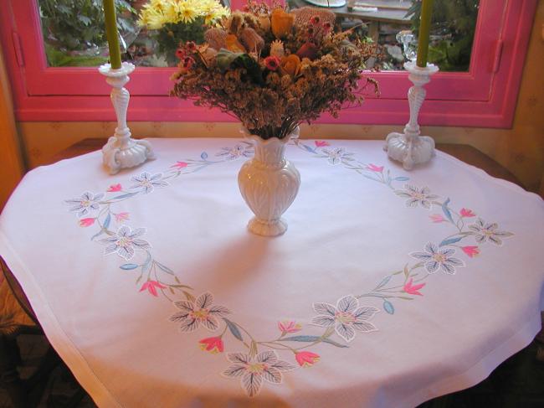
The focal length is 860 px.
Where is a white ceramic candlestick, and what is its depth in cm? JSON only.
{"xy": [122, 135], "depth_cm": 185.1}
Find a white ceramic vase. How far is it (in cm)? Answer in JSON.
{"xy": [269, 184], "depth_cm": 155.6}
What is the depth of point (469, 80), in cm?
204.2
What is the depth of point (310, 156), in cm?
193.9
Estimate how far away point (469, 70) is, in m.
2.05
